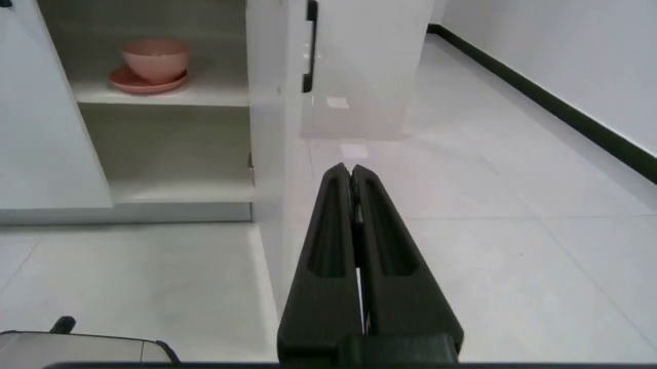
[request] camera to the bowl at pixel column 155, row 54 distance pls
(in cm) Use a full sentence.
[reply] The distance from the camera to the bowl at pixel column 155, row 54 is 81.4 cm.
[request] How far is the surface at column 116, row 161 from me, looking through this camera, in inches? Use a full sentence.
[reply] The depth of the surface at column 116, row 161 is 37.7 in.
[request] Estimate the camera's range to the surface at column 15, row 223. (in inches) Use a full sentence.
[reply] The surface at column 15, row 223 lies at roughly 36.0 in from the camera.
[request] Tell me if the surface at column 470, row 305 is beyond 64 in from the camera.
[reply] no
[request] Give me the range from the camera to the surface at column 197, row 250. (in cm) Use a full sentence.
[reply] The camera sees the surface at column 197, row 250 at a depth of 89.4 cm.
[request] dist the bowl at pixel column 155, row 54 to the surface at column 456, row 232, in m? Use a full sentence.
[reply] The distance from the bowl at pixel column 155, row 54 to the surface at column 456, row 232 is 0.983 m.
